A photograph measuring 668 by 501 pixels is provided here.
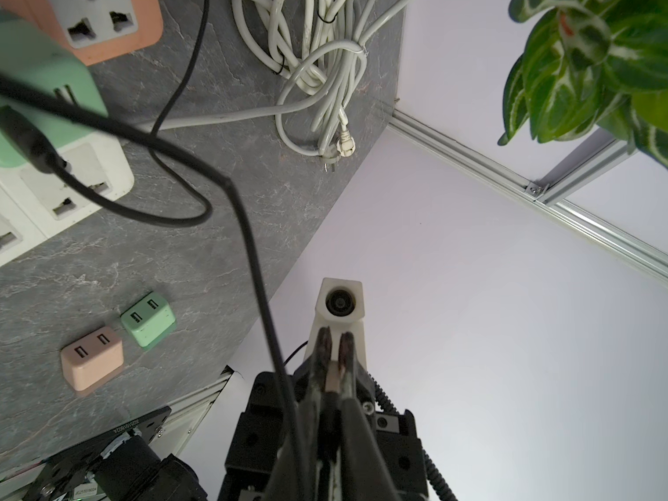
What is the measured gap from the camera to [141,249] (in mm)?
261

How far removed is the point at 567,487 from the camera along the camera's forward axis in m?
0.613

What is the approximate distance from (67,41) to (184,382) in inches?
19.78

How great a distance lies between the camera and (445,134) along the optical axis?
2.347 feet

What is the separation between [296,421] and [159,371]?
0.427 meters

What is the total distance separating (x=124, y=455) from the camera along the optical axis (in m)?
0.384

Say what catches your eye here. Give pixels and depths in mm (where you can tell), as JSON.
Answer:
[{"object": "green adapter", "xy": [44, 59], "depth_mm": 91}, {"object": "black cable", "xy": [257, 269]}]

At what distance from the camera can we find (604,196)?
1.969 feet

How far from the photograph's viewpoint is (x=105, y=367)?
10.38 inches

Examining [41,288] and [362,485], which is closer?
[362,485]

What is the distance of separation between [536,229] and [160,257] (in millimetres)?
751

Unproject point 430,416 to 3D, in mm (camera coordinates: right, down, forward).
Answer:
(207, 336, 657)

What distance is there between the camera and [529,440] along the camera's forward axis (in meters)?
0.632

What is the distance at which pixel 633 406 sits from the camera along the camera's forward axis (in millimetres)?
621

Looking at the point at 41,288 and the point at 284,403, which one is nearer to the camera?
the point at 284,403

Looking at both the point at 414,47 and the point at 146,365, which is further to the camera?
the point at 414,47

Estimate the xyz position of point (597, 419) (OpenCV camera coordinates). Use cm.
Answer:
(53.0, 31.9, 62.4)

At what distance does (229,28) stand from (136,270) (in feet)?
0.693
